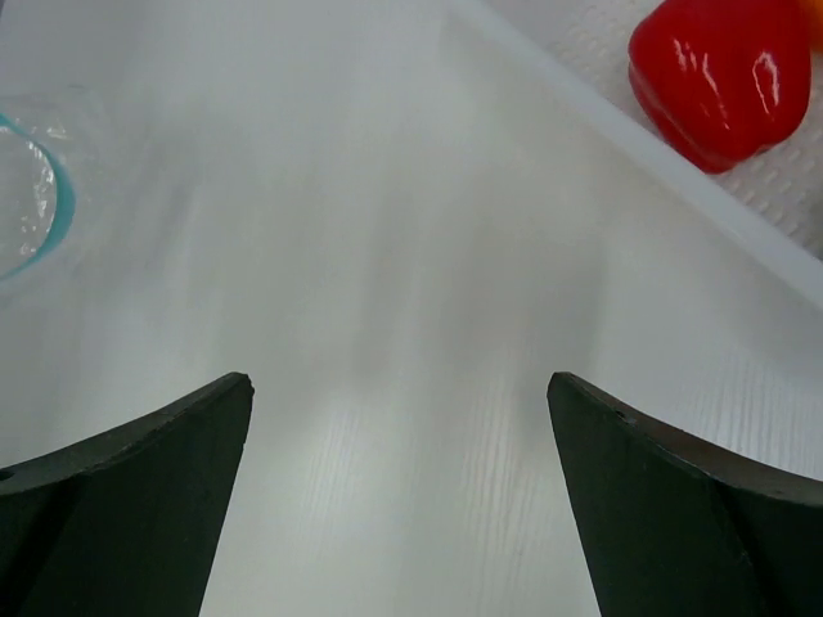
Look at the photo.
- tool tip to the white translucent tray at (572, 41): 30.5 cm
- left or right the pepper at (718, 67): right
- measured depth of the pepper at (718, 67): 24.3 cm
